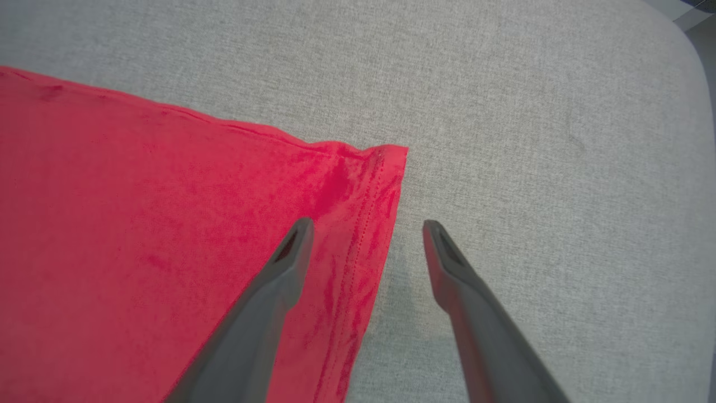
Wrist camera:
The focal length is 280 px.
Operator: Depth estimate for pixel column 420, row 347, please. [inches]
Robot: 6 in
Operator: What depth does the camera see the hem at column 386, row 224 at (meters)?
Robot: 0.16 m
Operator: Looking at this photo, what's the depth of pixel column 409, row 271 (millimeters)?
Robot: 158 mm
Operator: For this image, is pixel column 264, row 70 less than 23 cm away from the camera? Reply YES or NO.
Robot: YES
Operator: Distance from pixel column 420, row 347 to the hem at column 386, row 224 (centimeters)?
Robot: 7 cm
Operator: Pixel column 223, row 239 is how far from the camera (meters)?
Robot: 0.15 m
